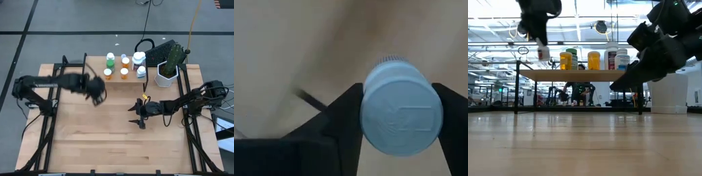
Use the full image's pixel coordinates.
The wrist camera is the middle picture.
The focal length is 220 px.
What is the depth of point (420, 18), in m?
0.291
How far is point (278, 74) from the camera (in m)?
0.323
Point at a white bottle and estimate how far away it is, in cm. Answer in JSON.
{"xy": [396, 109], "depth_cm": 8.3}
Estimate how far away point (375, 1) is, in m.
0.305
